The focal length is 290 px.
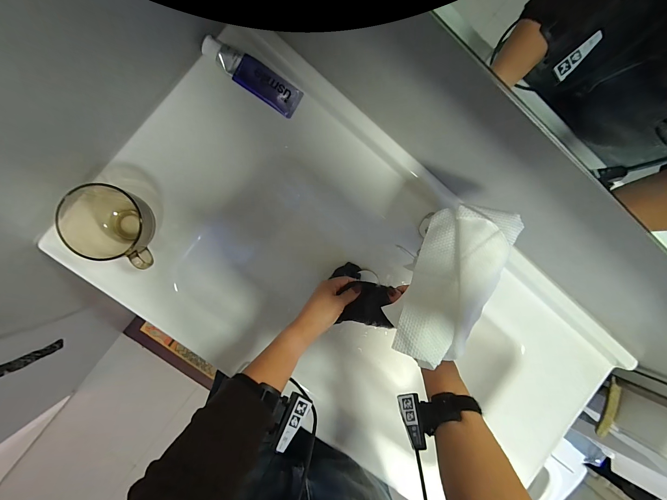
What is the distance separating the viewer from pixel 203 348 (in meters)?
0.486

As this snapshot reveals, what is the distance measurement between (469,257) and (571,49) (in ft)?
1.126

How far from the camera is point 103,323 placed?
3.611ft

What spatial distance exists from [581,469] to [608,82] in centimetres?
124.3

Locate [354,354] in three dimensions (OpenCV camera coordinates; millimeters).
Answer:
(48, 241, 658)

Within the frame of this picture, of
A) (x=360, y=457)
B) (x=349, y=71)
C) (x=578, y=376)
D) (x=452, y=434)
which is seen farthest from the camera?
(x=578, y=376)

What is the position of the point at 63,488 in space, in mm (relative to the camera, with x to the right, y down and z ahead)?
(-1075, 950, 1143)

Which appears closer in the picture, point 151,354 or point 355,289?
point 355,289

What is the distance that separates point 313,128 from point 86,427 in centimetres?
153.4

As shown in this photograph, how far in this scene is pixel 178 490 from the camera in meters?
0.260

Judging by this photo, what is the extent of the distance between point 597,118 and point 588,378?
0.510 meters

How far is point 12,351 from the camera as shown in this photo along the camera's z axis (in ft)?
1.849

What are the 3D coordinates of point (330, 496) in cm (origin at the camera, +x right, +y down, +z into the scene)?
(-0.4, 34.6, 40.2)

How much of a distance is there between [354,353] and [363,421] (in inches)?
5.58

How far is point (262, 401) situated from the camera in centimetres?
33.3

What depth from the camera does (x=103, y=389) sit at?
1210 millimetres

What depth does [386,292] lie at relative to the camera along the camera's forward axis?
49.1cm

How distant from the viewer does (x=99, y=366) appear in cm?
116.3

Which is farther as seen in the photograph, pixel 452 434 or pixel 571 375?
pixel 571 375

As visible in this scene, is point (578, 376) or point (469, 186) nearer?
point (469, 186)

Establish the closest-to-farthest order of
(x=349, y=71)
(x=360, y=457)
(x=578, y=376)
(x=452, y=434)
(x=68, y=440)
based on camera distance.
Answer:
(x=452, y=434)
(x=349, y=71)
(x=360, y=457)
(x=578, y=376)
(x=68, y=440)

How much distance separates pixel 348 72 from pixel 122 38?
29.7 cm

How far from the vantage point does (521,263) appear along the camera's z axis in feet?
1.760
